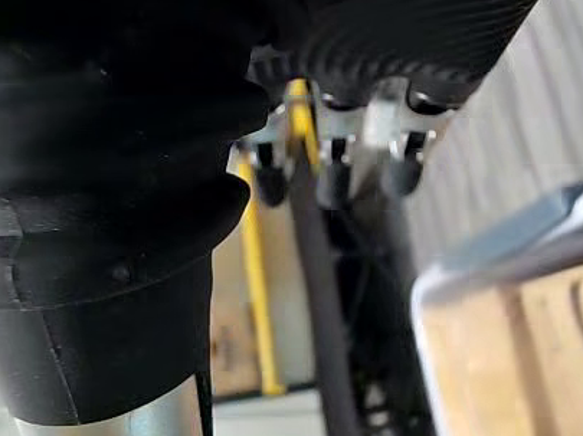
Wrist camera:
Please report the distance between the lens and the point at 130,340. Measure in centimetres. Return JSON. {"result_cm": 6.6}
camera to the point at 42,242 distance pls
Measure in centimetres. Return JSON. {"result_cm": 5.4}
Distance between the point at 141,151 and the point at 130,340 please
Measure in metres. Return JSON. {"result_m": 0.031}
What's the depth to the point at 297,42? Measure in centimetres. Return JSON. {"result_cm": 7.2}
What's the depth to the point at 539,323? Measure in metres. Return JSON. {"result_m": 0.297}
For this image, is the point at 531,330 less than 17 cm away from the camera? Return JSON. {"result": false}
